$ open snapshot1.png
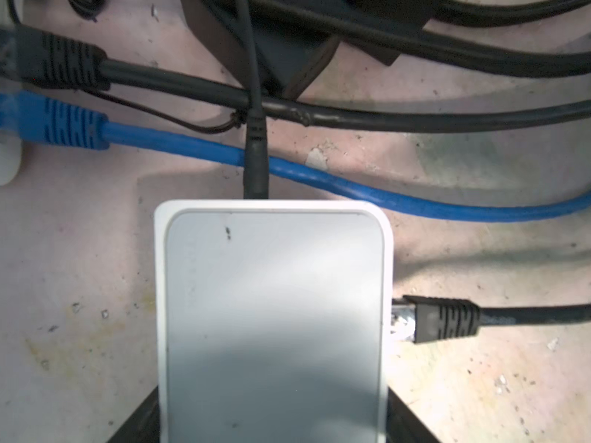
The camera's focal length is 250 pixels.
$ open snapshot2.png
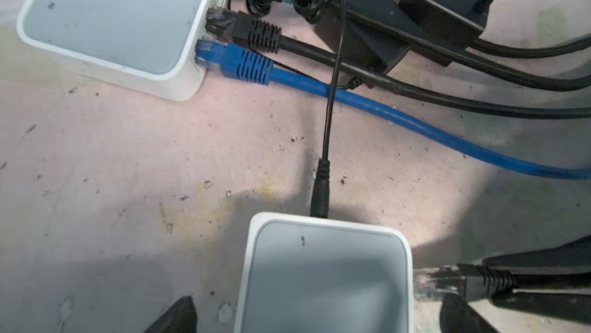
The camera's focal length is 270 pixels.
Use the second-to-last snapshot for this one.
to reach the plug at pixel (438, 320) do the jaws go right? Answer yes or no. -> yes
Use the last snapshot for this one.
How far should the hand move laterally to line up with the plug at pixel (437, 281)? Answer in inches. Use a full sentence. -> The side-to-side move that centers the gripper on the plug at pixel (437, 281) is 2.1 inches right.
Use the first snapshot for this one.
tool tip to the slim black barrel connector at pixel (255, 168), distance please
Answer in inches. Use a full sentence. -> The gap between the jaw tips and the slim black barrel connector at pixel (255, 168) is about 2.9 inches.
